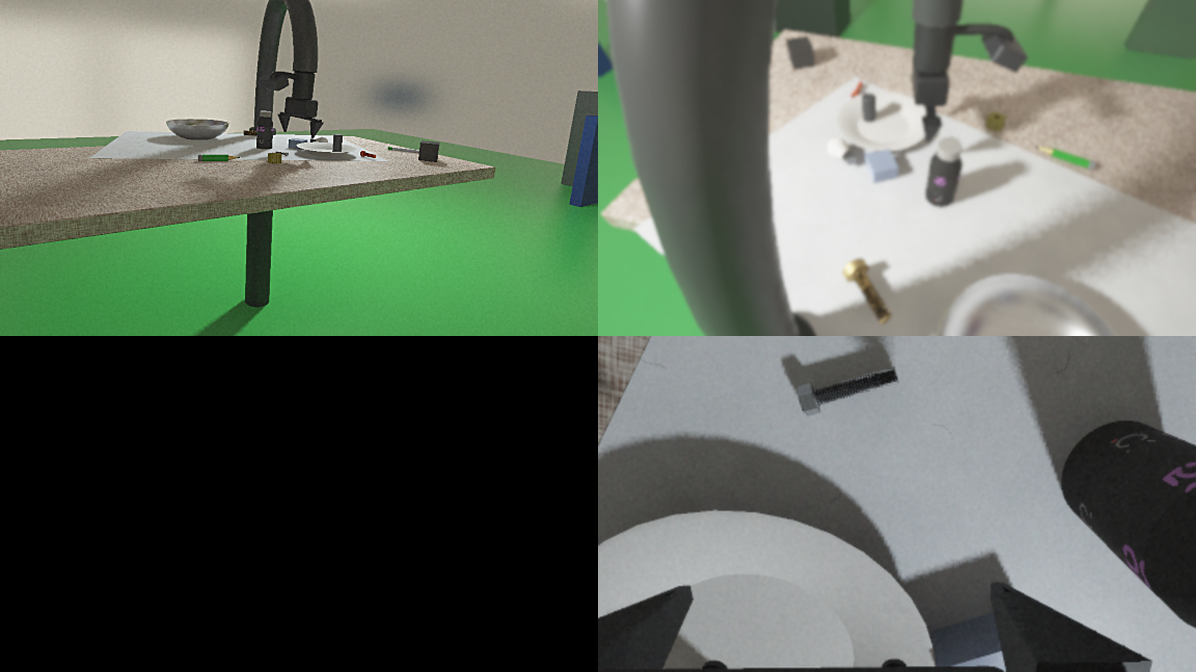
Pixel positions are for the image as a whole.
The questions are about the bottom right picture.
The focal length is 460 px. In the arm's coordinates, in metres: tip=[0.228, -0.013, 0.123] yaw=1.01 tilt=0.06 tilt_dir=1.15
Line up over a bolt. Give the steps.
Bolt: at (841, 390)
Going straight down, the gripper lands at: (845, 544)
Offset right in the image ≈ 0.001 m
Offset up in the image ≈ 0.054 m
Image right, in the arm's axes = (cos(yaw), sin(yaw)) = (cos(1.01), sin(1.01)) = (0.532, 0.847)
Image up, in the arm's axes = (-sin(yaw), cos(yaw)) = (-0.847, 0.532)
Move = offset right * image right + offset up * image up = 0.001 * (0.532, 0.847) + 0.054 * (-0.847, 0.532) = (-0.045, 0.030) m
New position = tip + move = (0.228, -0.013) + (-0.045, 0.030) = (0.183, 0.017) m
Length of the move = sqrt((-0.045)^2 + 0.030^2) = 0.054 m
Lined up to begin with (within 0.02 m)? 0.054 >= 0.02, so no
